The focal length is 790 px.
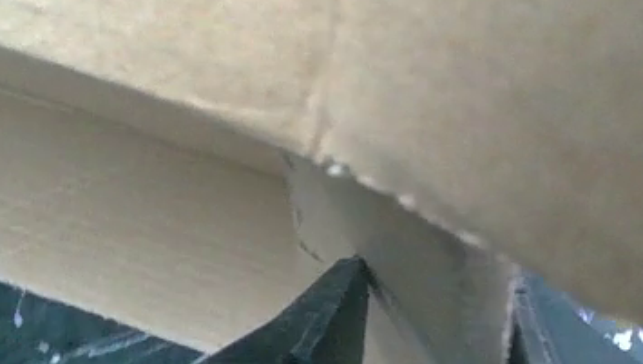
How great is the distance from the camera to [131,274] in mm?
221

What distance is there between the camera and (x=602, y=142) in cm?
6.6

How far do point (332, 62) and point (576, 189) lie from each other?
0.026 m

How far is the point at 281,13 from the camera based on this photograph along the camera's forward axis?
0.257 feet

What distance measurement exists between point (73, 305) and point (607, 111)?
0.207 metres

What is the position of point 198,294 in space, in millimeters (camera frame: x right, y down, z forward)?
(-31, 30, 217)

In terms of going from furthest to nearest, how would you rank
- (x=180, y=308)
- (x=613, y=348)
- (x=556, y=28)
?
1. (x=180, y=308)
2. (x=613, y=348)
3. (x=556, y=28)

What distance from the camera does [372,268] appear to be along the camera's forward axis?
0.478 ft

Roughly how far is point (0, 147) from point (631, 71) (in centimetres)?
18.9

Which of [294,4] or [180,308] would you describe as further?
[180,308]

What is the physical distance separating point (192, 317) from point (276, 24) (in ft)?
0.499

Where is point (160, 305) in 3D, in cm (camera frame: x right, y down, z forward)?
(-4.2, 3.3, 22.1)

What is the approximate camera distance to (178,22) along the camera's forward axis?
0.083 m

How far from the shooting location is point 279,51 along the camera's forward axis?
0.259 feet

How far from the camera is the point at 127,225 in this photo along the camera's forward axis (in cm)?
21.6

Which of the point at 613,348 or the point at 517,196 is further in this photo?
the point at 613,348

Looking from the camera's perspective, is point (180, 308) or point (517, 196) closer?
point (517, 196)

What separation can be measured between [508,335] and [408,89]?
6.3 cm

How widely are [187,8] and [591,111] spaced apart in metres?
0.042

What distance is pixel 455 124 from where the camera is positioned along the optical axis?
0.072m

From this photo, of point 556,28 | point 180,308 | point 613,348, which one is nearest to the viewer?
point 556,28

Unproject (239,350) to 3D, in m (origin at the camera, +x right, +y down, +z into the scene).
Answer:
(-0.009, 0.021, 0.100)

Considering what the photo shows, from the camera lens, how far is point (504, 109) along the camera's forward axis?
70 mm
